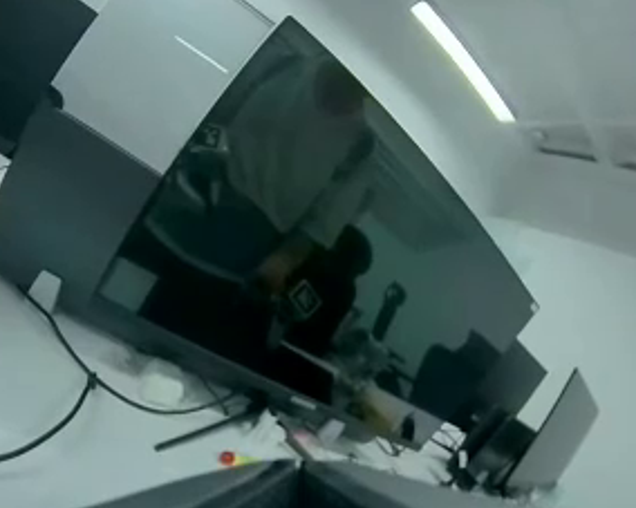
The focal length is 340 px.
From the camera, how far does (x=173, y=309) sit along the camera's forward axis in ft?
1.149

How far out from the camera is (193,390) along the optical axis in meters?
0.474

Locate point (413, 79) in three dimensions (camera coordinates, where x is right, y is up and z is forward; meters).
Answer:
(0.946, 1.737, 3.169)

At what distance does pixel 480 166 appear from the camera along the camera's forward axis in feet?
11.932

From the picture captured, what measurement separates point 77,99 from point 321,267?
9.420 feet

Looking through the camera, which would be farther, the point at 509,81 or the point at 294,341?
the point at 509,81

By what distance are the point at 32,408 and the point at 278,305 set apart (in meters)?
0.295

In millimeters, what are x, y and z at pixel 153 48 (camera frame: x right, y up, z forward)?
(-1261, 1665, 2319)

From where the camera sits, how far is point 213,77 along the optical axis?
2537 mm

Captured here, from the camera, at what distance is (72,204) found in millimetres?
384

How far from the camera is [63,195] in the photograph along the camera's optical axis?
37.7 centimetres

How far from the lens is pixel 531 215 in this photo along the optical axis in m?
3.279

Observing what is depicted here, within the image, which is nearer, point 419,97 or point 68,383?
point 68,383

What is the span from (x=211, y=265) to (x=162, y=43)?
283.6cm

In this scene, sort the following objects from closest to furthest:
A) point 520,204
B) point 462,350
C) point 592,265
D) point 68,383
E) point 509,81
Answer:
1. point 68,383
2. point 462,350
3. point 592,265
4. point 509,81
5. point 520,204

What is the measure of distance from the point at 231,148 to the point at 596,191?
3.882 m

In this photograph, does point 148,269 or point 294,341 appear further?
point 294,341

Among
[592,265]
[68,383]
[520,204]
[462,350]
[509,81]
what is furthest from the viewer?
[520,204]

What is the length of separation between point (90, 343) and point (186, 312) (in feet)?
0.634

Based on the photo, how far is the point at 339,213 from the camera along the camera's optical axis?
38.7cm

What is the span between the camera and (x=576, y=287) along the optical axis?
2564 mm

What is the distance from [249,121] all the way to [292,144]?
49 mm

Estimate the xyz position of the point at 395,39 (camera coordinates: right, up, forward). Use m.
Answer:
(0.758, 2.087, 3.018)
